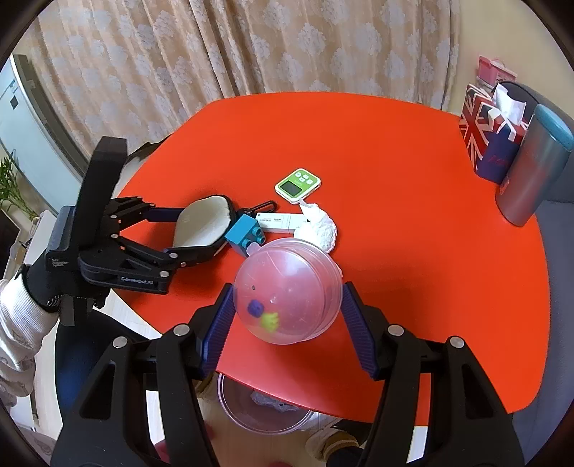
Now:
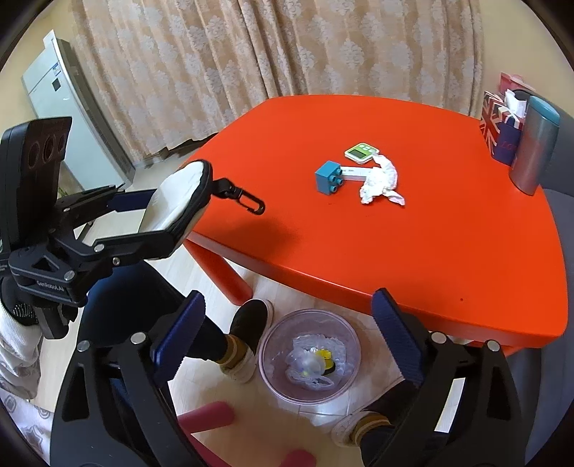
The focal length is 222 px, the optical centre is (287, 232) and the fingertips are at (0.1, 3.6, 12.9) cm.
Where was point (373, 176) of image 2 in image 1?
[302, 234]
